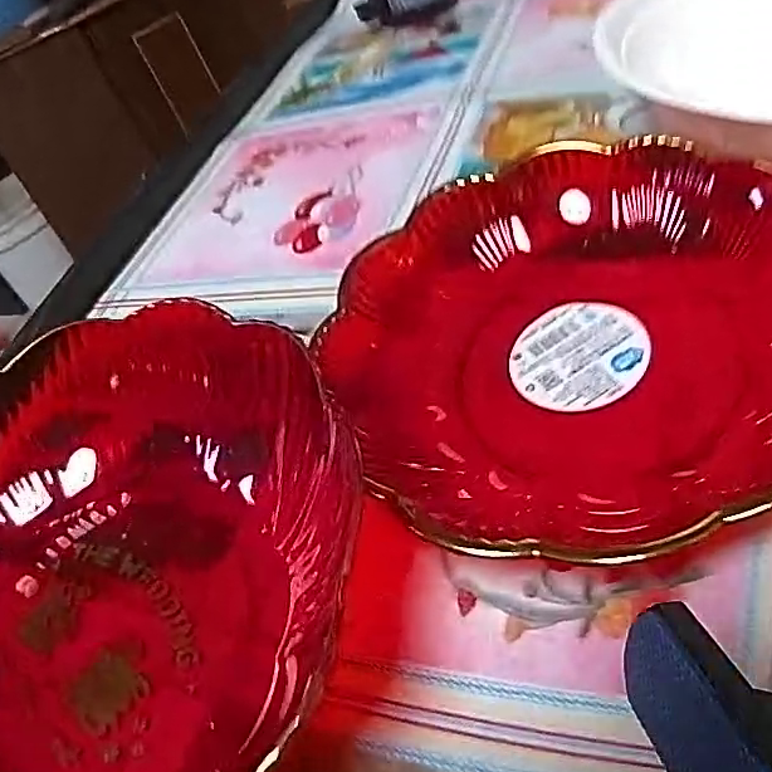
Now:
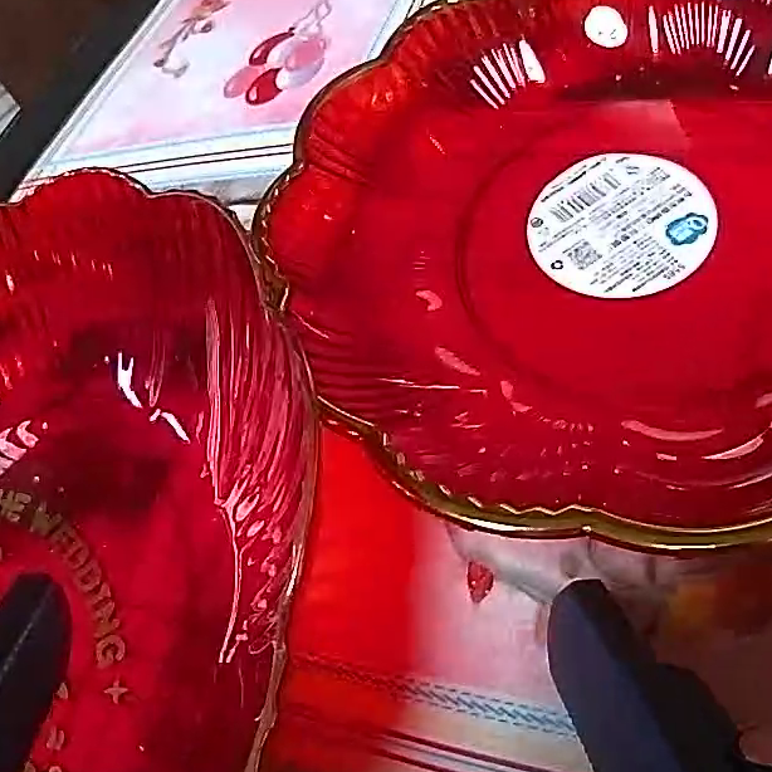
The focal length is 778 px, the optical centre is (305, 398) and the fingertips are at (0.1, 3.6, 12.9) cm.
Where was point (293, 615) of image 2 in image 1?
[337, 628]
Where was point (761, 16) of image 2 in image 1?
[694, 196]
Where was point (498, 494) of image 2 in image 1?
[482, 536]
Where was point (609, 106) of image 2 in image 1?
[576, 266]
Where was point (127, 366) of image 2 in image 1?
[214, 450]
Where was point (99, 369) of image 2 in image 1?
[180, 453]
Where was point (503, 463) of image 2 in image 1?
[487, 519]
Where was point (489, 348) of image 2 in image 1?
[478, 445]
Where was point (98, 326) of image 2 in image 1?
[181, 420]
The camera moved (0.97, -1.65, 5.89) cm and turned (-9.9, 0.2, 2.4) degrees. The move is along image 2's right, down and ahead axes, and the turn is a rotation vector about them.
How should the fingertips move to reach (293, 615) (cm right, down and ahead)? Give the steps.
Same point in image 1: (337, 628)
Lens distortion: small
With the camera's turn undone = (337, 628) rotated by (9.9, -0.2, -2.4) degrees = (340, 486)
Disparity in y = 486 - 615 = -129 px
Pixels from centre = 486 - 398 = 88 px
Depth = (focal length × move down - pixels from centre × move ahead) / disparity = (778 × (-1.65) - 88 × 5.89) / (-129) = (-1283.7 - 518.32) / (-129) = -1802.02 / (-129) = 14.0 cm
Right of the camera = (x - centre x) × depth / focal length = (293 - 305) × 14.0 / 778 = -0.2 cm
Down from the camera = (y - centre y) × depth / focal length = (615 - 398) × 14.0 / 778 = 3.9 cm
From the fingertips = (right, down, depth) - fingertips = (-0.2, 3.9, 14.0) - (0.1, 3.6, 12.9) = (-0.3, 0.3, 1.1) cm
Between the fingers? maybe
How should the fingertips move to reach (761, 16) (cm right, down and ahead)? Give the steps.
Same point in image 1: (694, 196)
Lens distortion: too large to triangulate
Depth ≈ 14.3 cm
Right of the camera ≈ 10.7 cm
Down from the camera ≈ -9.0 cm
From the fingertips = (right, down, depth) - fingertips = (10.7, -9.0, 14.3) - (0.1, 3.6, 12.9) = (10.6, -12.6, 1.4) cm
Between the fingers? no
